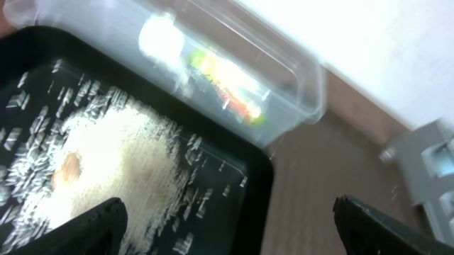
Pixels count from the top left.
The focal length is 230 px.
By how much, and which way, is the black tray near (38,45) off to the side of the gripper?
A) left: 18 cm
B) right: 18 cm
=> A) left: 18 cm
How far ahead of your fingertips is the black tray, counting only the way the gripper faces?
A) 7 cm
B) 11 cm
C) 16 cm
=> C) 16 cm
For the black tray, give the up-or-down offset from the gripper's boresight in the wrist image.
A) up: 5 cm
B) down: 5 cm
=> A) up: 5 cm
